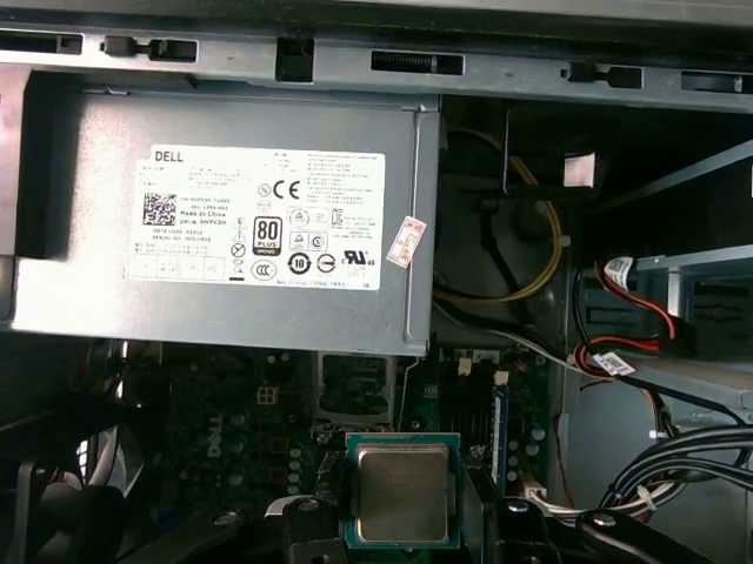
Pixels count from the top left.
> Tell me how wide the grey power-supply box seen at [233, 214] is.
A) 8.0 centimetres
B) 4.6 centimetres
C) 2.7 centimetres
A)
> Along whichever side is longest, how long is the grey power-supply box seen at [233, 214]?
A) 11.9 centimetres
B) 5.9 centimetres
A)
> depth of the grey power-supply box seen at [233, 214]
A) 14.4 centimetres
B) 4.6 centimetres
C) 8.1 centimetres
A)
